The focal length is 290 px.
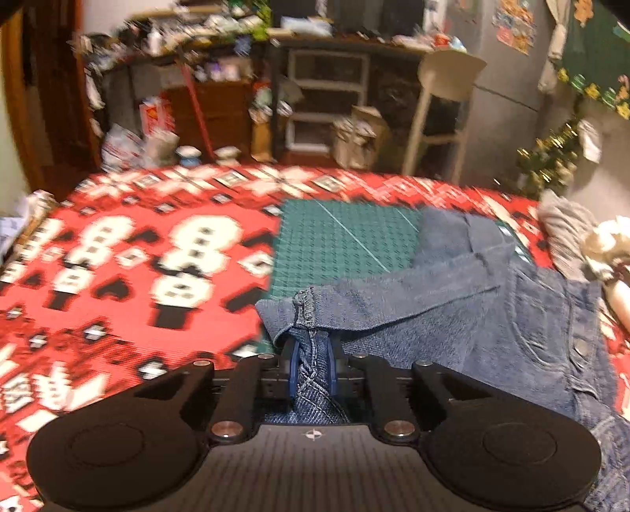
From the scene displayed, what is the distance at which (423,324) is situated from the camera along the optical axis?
0.181 meters

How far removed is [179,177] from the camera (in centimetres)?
36.2

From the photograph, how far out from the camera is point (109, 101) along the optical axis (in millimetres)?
1503

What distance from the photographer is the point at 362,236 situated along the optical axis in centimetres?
28.3

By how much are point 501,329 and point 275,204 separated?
0.258 m

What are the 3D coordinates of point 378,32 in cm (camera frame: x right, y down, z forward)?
(38.4, -145.2, 127.9)

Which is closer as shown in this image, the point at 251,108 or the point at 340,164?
the point at 251,108

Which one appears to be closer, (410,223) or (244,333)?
(244,333)

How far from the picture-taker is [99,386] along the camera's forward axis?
15.1 centimetres

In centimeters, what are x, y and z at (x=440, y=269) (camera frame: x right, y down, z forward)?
(9.9, -0.5, 21.5)

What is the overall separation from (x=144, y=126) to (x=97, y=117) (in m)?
0.343

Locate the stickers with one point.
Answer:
(513, 23)

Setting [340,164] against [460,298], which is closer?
[460,298]

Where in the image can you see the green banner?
(594,67)

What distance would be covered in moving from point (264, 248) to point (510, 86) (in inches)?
62.33

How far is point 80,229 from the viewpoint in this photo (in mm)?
270

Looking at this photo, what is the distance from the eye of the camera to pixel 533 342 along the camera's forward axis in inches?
7.25

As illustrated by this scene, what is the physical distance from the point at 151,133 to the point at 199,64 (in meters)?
0.525

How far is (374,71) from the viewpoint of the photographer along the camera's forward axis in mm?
1346
